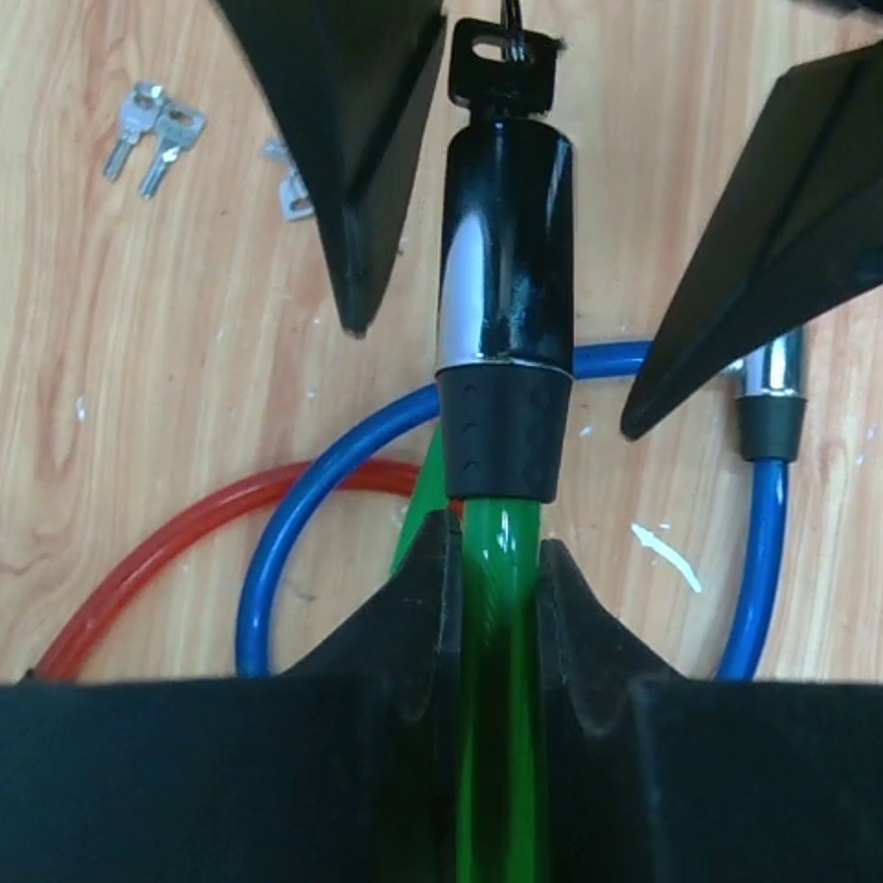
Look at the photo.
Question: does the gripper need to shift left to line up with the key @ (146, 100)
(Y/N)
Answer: Y

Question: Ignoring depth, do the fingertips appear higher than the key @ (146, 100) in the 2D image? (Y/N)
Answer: N

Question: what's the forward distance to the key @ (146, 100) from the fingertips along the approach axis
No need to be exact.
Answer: 236 mm

